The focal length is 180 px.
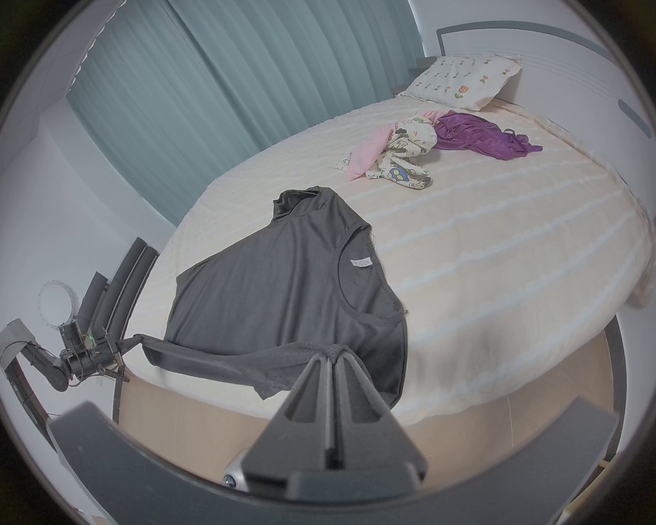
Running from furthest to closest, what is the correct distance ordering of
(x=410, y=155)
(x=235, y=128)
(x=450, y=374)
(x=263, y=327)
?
(x=235, y=128), (x=410, y=155), (x=263, y=327), (x=450, y=374)

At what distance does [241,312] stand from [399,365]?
0.934 ft

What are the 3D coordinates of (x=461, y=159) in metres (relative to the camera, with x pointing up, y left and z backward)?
(0.256, -0.329, -0.334)

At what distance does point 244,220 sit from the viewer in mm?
532

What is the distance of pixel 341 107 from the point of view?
1.177m

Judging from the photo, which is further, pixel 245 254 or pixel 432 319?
pixel 245 254

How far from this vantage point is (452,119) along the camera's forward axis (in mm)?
316

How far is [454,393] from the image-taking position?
0.470 ft

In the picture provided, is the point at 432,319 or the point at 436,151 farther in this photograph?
the point at 436,151

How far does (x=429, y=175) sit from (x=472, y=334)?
11.53 inches

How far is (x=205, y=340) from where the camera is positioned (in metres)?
0.309

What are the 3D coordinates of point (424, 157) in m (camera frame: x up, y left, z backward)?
(0.271, -0.251, -0.381)

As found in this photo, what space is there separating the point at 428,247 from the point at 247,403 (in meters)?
0.377

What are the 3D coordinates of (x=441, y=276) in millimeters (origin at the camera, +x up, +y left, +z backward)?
(-19, -157, -219)

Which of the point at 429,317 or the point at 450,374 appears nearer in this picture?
the point at 450,374

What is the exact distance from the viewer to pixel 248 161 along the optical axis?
1107 millimetres

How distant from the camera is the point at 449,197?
286mm

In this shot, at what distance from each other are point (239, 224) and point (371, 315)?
0.505 metres

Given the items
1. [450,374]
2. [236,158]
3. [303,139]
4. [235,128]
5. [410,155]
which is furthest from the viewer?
[236,158]

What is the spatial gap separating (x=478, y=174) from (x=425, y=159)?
13.9 centimetres

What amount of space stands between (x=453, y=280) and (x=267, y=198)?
56.7cm

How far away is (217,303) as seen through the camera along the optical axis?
35.8 cm

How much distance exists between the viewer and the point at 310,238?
1.153 feet
